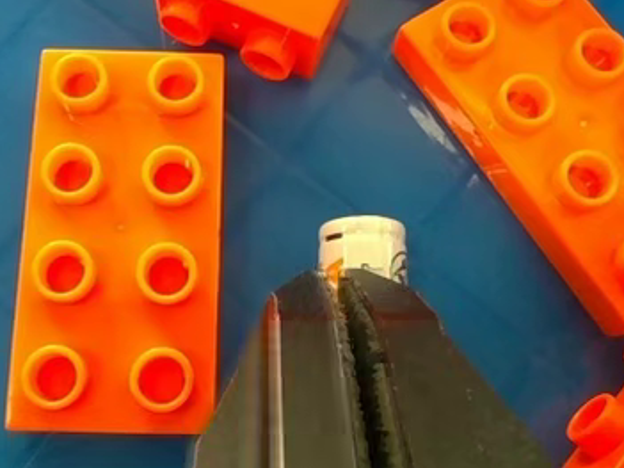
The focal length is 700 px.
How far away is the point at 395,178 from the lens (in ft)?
0.411

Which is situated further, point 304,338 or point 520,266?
point 520,266

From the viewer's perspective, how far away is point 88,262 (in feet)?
0.336

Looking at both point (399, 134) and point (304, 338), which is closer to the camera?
point (304, 338)

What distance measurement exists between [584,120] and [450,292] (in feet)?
0.118

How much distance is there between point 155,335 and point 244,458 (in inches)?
1.71

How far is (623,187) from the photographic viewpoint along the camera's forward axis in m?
0.118

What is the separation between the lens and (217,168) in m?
0.111

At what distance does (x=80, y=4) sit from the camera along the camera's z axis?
0.127m

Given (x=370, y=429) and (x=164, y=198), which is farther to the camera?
(x=164, y=198)

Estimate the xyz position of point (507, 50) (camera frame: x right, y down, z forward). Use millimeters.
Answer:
(33, -31, 124)

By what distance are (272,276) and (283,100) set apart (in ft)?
0.107

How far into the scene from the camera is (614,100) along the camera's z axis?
0.122 metres

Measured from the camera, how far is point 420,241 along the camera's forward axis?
4.83 inches

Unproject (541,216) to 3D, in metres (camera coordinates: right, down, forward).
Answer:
(0.036, -0.003, 0.117)

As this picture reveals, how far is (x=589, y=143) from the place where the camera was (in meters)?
0.120

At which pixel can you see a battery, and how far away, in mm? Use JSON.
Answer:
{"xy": [363, 241], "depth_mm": 114}
